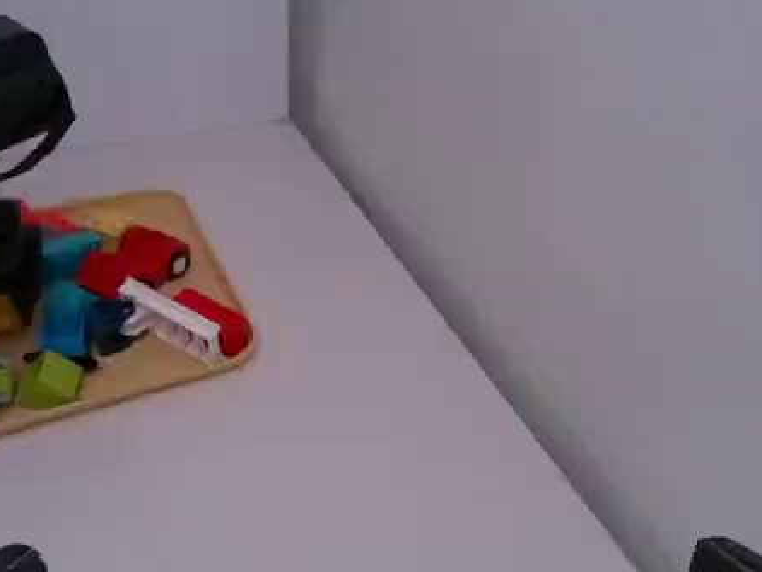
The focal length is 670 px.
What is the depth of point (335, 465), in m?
0.491
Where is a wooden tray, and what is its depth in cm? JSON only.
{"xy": [151, 367], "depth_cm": 53.7}
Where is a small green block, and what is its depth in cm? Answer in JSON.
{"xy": [52, 378], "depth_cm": 48.7}
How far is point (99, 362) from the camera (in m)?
0.535
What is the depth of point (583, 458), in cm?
51.8
